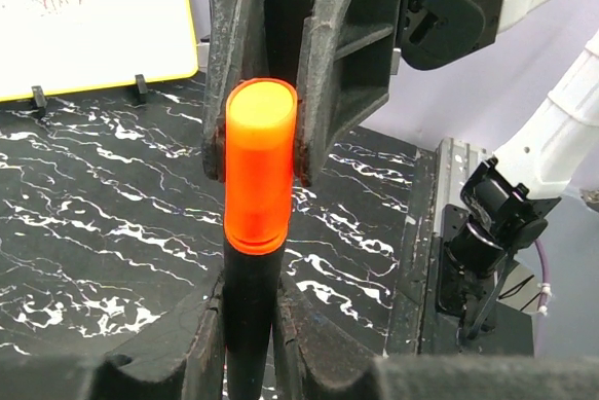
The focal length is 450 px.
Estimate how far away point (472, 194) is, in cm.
50.2
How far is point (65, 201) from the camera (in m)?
0.528
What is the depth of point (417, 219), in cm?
62.7
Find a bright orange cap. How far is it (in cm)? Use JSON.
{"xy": [262, 101], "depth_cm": 9.4}
